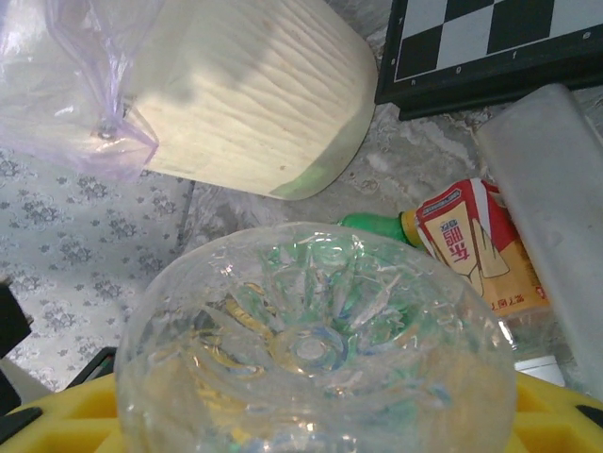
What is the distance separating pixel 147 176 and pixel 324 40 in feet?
1.594

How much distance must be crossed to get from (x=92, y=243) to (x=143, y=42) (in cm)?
52.4

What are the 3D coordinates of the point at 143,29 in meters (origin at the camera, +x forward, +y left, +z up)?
(0.221, 0.097, 0.120)

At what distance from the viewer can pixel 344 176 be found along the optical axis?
406 mm

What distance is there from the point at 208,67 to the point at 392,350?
0.813 ft

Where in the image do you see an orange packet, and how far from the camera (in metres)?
(475,246), 0.225 metres

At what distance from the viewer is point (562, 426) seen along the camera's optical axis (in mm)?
56

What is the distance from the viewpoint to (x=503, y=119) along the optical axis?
0.749 ft

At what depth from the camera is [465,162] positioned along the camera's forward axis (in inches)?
11.90

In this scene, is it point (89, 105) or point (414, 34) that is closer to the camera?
point (89, 105)

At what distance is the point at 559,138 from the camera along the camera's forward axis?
20.5 centimetres

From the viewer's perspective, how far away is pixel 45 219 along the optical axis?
0.601 metres

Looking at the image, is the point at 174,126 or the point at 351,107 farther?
the point at 351,107

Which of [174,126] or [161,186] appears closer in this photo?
[174,126]

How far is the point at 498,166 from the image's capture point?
227mm

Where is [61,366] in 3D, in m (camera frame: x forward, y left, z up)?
(0.634, 0.420, -0.243)

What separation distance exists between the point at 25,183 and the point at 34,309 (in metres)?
0.206

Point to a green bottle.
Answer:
(368,225)

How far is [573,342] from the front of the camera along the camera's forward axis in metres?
0.185
